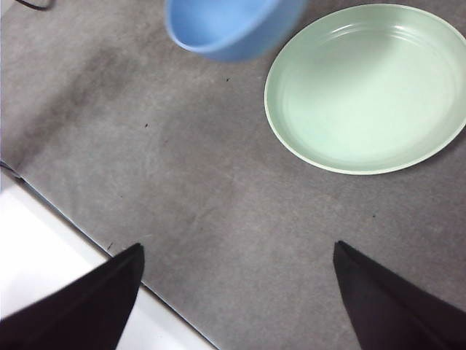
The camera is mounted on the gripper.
Question: Does the plate at 367,88 appear somewhere other than left of the photo's centre?
Answer: Yes

Question: To centre the plate at 367,88 in the photo, should the plate at 367,88 be slid left or right, as seen from the camera?
Answer: Left

